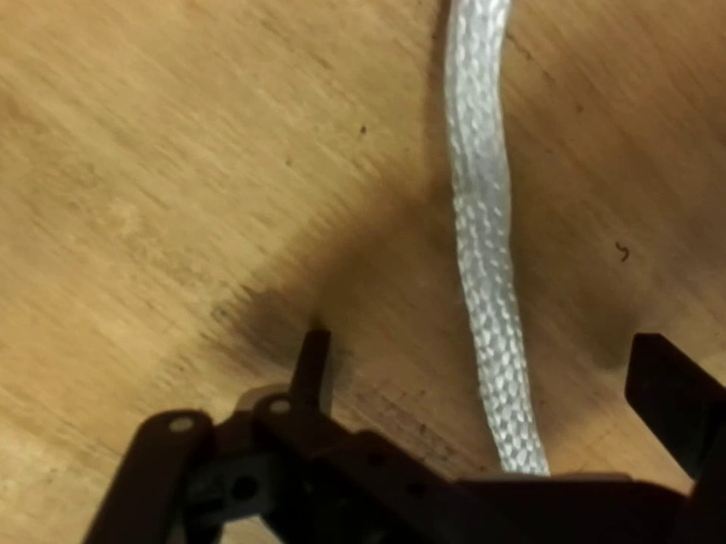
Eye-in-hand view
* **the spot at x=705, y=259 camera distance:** 15.1 centimetres.
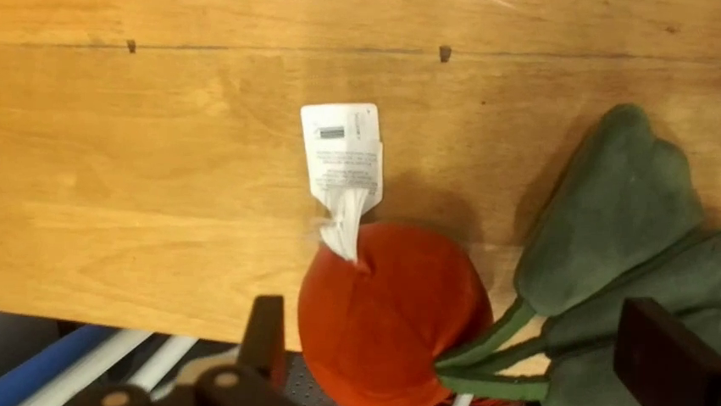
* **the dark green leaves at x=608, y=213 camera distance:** 22.6 centimetres.
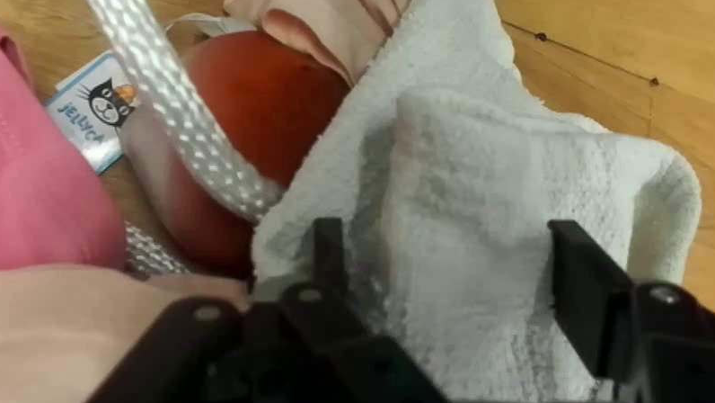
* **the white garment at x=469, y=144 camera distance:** 16.1 centimetres.
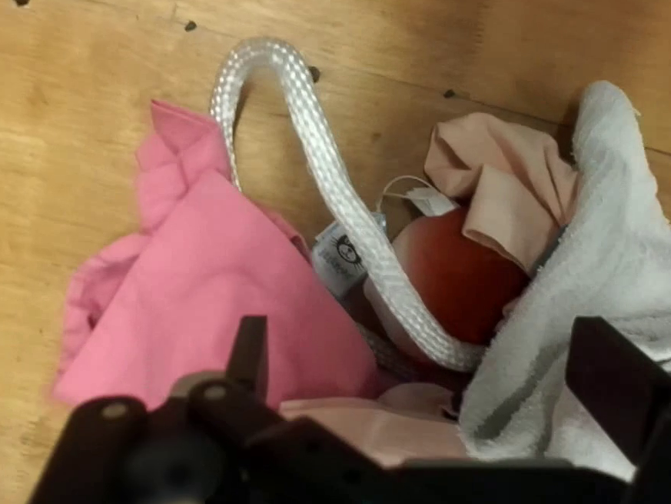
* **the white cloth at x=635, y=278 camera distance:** 24.8 centimetres.
